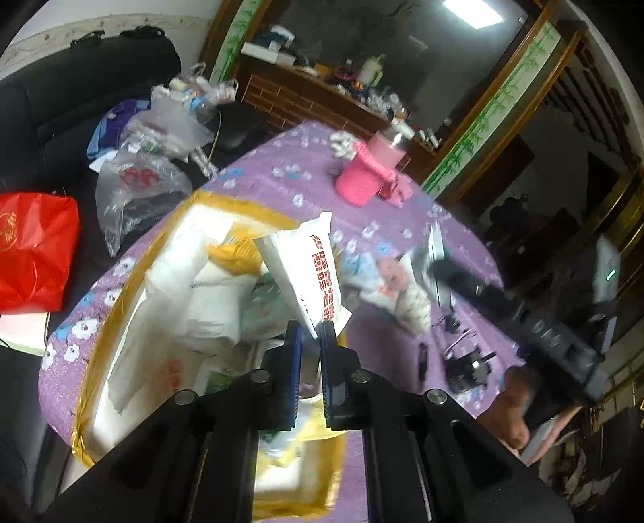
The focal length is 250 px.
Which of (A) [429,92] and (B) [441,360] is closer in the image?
(B) [441,360]

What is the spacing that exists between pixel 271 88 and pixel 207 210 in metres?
1.20

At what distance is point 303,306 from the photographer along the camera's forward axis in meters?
0.11

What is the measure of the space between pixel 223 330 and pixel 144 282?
76 millimetres

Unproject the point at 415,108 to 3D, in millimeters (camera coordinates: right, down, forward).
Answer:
(642, -943, 1185)

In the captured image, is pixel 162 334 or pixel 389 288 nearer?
pixel 162 334

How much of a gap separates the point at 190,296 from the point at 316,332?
0.14 meters

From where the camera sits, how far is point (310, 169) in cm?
47.8

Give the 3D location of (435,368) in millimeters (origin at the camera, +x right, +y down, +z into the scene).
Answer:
(187, 157, 312)

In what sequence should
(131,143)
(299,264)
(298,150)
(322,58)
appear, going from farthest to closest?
(322,58) → (131,143) → (298,150) → (299,264)

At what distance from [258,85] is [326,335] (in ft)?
4.66

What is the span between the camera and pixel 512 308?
0.15 metres

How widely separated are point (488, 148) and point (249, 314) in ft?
5.55

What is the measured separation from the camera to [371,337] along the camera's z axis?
0.975 feet

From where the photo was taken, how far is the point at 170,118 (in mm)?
663

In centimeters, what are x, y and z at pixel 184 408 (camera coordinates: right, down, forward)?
(-3.8, 4.4, 5.8)

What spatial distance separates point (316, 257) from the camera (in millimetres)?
122

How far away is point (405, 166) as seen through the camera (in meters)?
1.31

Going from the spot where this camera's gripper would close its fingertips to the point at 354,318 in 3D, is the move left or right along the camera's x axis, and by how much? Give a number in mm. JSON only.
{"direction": "right", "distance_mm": 57}

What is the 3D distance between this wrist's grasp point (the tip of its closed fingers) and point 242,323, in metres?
0.08

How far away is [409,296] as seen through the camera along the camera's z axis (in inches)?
13.49

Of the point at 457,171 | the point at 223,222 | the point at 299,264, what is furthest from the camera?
the point at 457,171

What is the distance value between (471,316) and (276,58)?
1366mm

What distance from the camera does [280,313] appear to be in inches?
7.15

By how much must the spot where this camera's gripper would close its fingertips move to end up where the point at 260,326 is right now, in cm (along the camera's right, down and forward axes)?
(-3.7, 1.3, 5.2)

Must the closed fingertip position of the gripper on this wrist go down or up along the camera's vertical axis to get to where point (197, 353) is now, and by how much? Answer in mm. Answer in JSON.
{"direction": "down", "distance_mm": 38}
